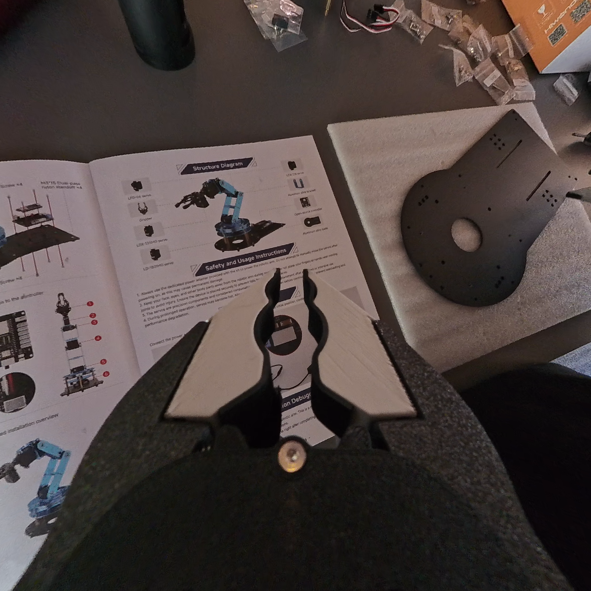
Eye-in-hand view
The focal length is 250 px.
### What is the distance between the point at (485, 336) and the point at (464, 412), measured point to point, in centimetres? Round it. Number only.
25

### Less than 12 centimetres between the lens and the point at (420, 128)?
No

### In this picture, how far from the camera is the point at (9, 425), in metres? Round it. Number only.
0.16

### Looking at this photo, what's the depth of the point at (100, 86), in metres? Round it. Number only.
0.23

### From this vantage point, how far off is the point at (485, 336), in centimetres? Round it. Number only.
26

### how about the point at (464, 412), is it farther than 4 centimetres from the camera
Yes

